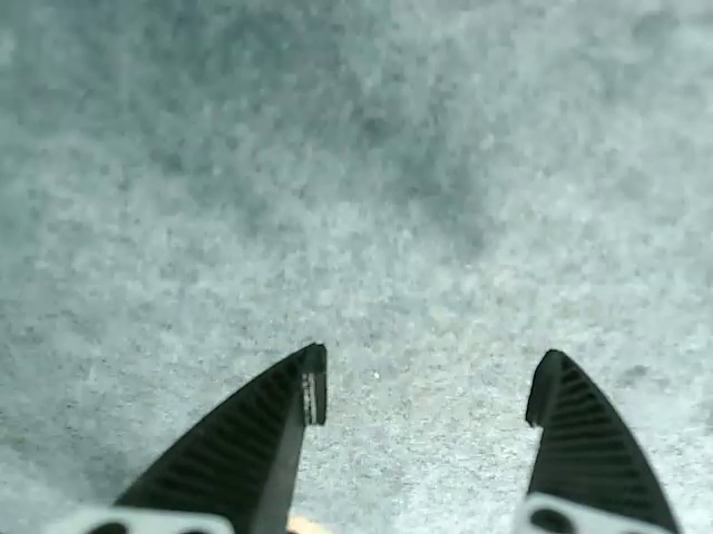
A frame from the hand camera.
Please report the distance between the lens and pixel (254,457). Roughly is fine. Roughly 9 cm
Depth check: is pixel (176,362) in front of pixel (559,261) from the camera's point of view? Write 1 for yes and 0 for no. 0
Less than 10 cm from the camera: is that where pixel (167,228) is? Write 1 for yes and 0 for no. 0
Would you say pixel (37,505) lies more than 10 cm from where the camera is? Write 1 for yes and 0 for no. 1
